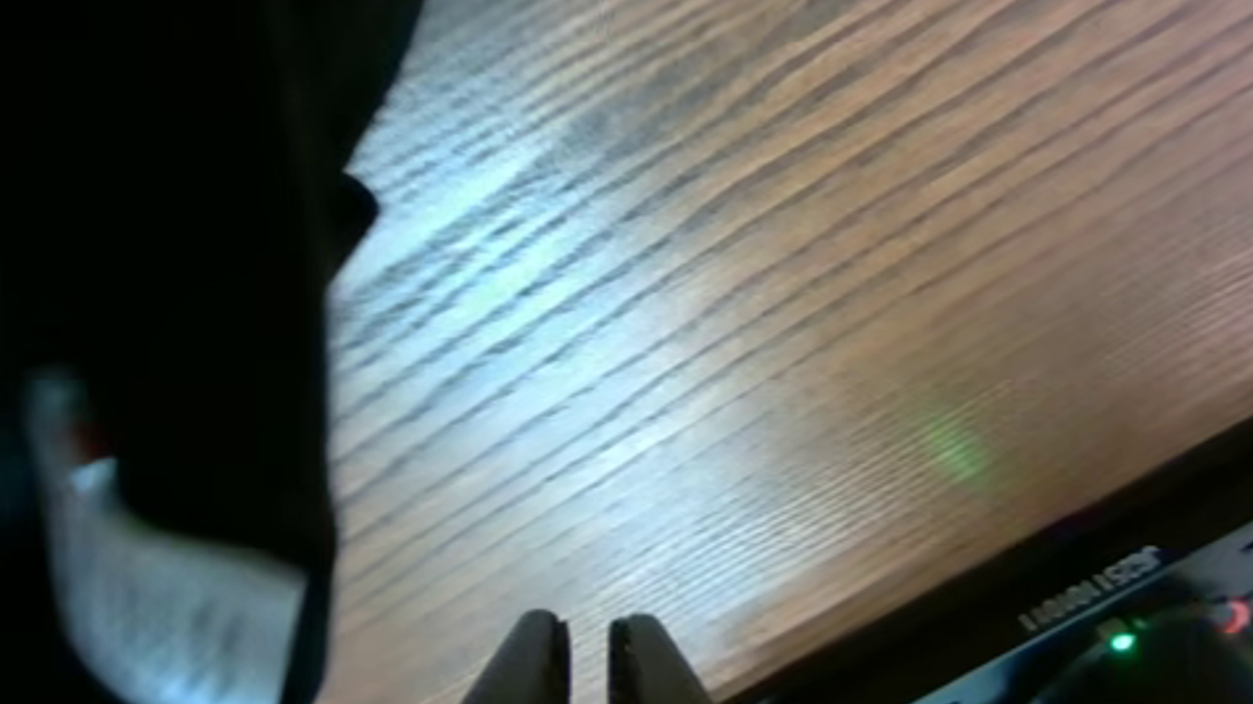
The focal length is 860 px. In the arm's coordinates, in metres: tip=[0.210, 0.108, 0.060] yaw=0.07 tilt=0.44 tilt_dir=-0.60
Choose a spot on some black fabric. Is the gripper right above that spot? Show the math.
Black fabric: at (75, 59)
Where the gripper would land: (446, 307)
Error right in the image ~ -0.041 m
Error up in the image ~ 0.048 m
Image right, in the arm's axes = (cos(yaw), sin(yaw)) = (cos(0.07), sin(0.07)) = (0.998, 0.070)
Image up, in the arm's axes = (-sin(yaw), cos(yaw)) = (-0.070, 0.998)
Move = error right * image right + error up * image up = -0.041 * (0.998, 0.070) + 0.048 * (-0.070, 0.998) = (-0.044, 0.045) m
Goal = tip + move = (0.210, 0.108) + (-0.044, 0.045) = (0.166, 0.153) m
Distance to move = sqrt((-0.044)**2 + 0.045**2) = 0.063 m
Lined up (within 0.02 m)? 0.063 >= 0.02, so no
